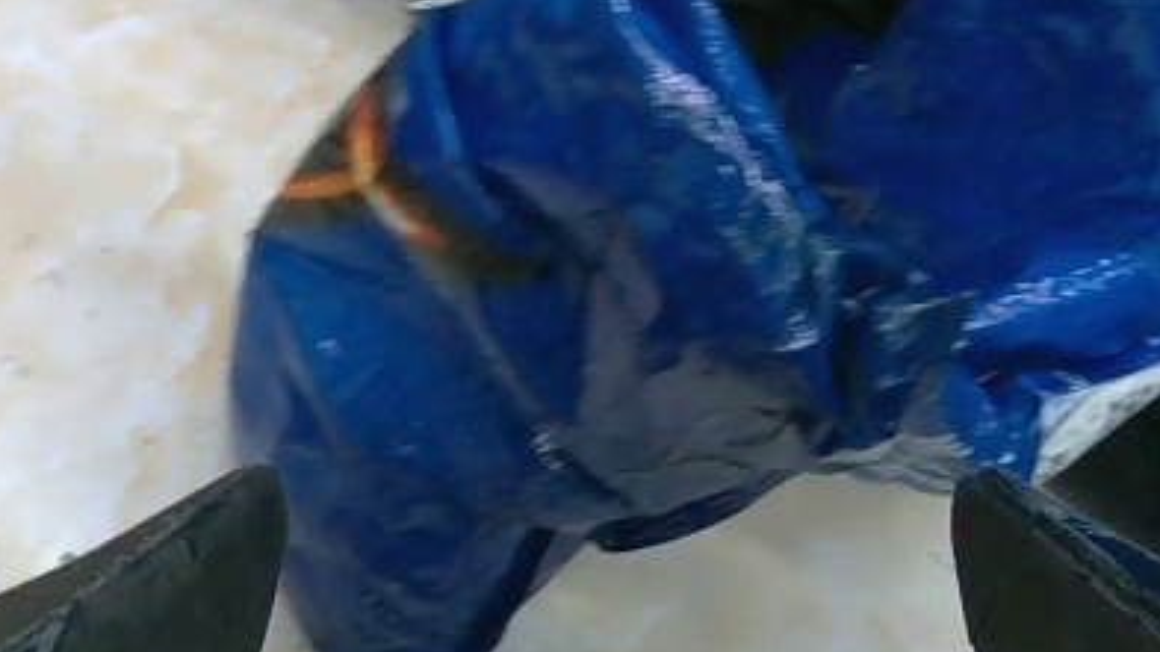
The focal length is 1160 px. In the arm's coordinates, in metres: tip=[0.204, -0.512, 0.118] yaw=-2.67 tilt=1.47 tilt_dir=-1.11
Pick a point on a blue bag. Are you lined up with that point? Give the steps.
Blue bag: pixel (580, 290)
Spot straight below the gripper: (618, 501)
Error right in the image ≈ -0.008 m
Error up in the image ≈ 0.011 m
Image right, in the arm's axes = (cos(yaw), sin(yaw)) = (cos(-2.67), sin(-2.67)) = (-0.891, -0.454)
Image up, in the arm's axes = (-sin(yaw), cos(yaw)) = (0.454, -0.891)
Move = error right × image right + error up × image up = -0.008 × (-0.891, -0.454) + 0.011 × (0.454, -0.891) = (0.012, -0.006) m
Goal = tip + move = (0.204, -0.512) + (0.012, -0.006) = (0.216, -0.518) m
Distance to move = √(0.012² + (-0.006)²) = 0.013 m
Lined up (within 0.02 m)? 0.013 < 0.02, so yes
